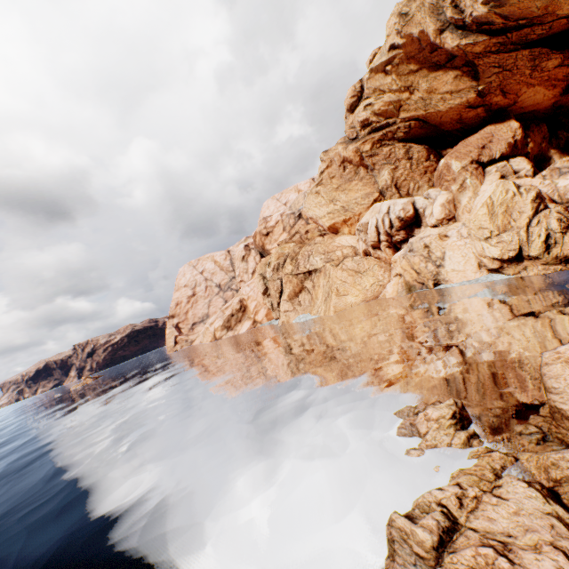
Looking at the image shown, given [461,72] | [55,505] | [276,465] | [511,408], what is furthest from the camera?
[461,72]

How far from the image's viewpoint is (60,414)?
4509 centimetres

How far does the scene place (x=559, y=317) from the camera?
14680mm

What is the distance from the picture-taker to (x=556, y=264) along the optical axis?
73.9 ft

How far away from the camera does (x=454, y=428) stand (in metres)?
9.18

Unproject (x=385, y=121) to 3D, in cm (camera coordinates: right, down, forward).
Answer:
(1485, -2401, 4188)

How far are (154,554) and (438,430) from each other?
9.90 meters

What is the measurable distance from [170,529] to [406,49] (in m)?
47.5

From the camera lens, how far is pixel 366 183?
49438mm

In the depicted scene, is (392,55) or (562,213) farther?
(392,55)

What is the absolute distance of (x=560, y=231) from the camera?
70.2 ft

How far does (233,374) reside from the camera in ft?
94.1

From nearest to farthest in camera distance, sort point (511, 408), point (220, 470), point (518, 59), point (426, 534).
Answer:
point (426, 534)
point (511, 408)
point (220, 470)
point (518, 59)

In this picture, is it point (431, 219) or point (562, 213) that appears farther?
point (431, 219)

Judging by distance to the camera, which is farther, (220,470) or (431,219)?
(431,219)

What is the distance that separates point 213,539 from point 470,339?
15.4 m

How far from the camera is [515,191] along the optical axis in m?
23.9

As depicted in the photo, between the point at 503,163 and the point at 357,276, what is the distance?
22.7 metres

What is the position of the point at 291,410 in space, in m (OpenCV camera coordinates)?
(0.37, 6.90, 15.59)

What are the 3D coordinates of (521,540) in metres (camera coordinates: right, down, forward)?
(4.30, 4.64, 5.16)

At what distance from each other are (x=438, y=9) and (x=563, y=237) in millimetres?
26553

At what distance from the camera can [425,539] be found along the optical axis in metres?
5.71

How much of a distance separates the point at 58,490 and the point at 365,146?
51340 mm
